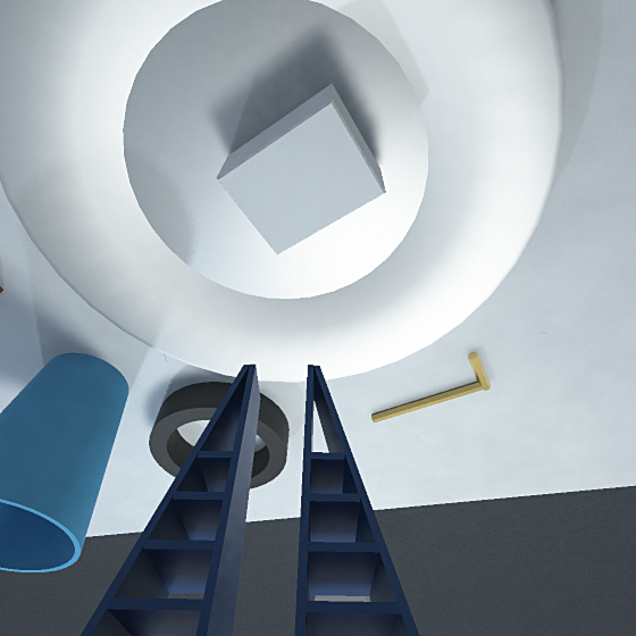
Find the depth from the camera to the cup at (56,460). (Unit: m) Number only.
0.248
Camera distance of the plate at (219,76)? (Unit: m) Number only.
0.202
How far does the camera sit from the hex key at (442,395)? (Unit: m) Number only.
0.325
